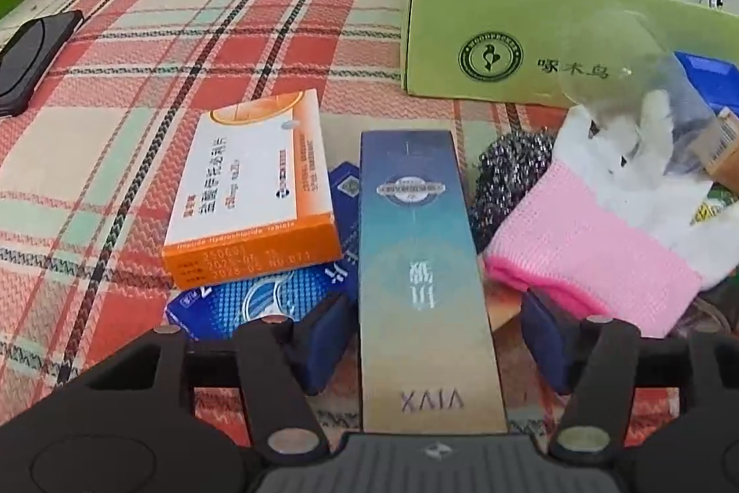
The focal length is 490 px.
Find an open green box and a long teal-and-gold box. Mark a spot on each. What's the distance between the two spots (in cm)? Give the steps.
Open green box: pixel (575, 53), depth ≈ 26.8 cm
Long teal-and-gold box: pixel (424, 260), depth ≈ 14.3 cm
Difference in the image plane ≈ 12.6 cm
Depth difference = 26.8 − 14.3 = 12.5 cm
Straight-line distance = √(difference in the image plane² + depth difference²) = √(12.6² + 12.5²) = 17.7 cm
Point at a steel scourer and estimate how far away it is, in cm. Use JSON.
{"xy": [503, 173], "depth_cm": 19.5}
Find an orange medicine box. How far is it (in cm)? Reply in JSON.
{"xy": [251, 186], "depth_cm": 18.3}
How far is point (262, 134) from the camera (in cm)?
21.3
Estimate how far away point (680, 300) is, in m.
0.167
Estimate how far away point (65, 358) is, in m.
0.150
